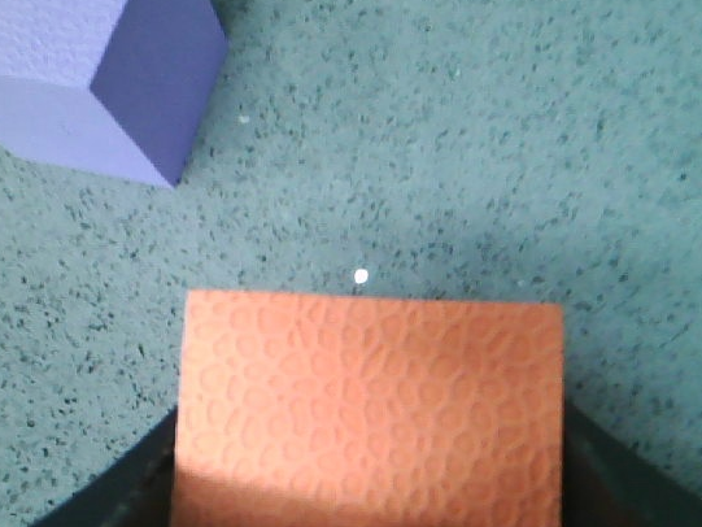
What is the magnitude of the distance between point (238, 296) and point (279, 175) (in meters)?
0.118

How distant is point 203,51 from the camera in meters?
0.210

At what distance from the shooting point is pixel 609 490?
0.254 feet

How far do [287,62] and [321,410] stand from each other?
16.2 cm

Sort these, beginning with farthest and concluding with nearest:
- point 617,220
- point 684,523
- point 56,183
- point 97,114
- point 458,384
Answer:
point 56,183 → point 617,220 → point 97,114 → point 458,384 → point 684,523

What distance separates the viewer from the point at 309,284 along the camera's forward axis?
197mm

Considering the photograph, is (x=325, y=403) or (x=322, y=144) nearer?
(x=325, y=403)

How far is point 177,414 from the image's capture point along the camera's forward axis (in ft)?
0.335

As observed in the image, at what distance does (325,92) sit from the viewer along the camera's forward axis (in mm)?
220

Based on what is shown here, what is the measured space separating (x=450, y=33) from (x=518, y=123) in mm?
42

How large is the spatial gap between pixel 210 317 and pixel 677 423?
0.138m

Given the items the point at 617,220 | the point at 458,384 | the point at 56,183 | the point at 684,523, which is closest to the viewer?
the point at 684,523

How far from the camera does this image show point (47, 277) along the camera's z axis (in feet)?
0.680

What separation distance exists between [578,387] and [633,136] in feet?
0.271

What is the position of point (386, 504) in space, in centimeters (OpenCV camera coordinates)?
(0.5, 3.3, 8.9)

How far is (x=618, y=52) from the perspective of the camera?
0.703 feet

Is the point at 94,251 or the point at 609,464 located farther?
the point at 94,251

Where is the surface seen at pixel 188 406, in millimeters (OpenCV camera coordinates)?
(-24, 21, 94)

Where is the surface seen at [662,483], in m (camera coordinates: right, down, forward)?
(0.038, 0.027, 0.079)

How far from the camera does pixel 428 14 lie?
0.227m

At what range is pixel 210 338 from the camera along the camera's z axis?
9.7cm

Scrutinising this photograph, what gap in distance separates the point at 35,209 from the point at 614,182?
0.188m
